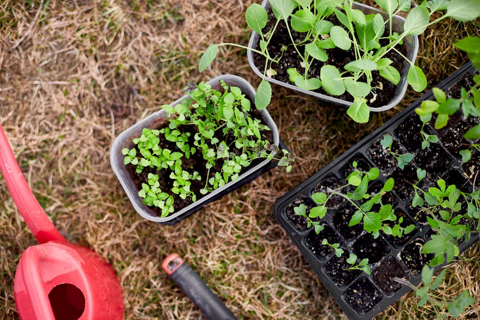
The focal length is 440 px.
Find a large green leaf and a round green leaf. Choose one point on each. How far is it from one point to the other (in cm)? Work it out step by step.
Large green leaf: at (361, 65), depth ≈ 41.0 cm
Round green leaf: at (256, 17), depth ≈ 47.0 cm
Difference in the image plane ≈ 11.4 cm
Depth difference = 47.0 - 41.0 = 6.0 cm
Total distance = √(difference in the image plane² + depth difference²) = √(11.4² + 6.0²) = 12.9 cm
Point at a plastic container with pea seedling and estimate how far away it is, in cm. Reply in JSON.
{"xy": [161, 119], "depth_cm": 53.3}
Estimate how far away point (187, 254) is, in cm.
60.9
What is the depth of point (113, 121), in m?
0.616
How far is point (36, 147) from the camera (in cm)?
62.0
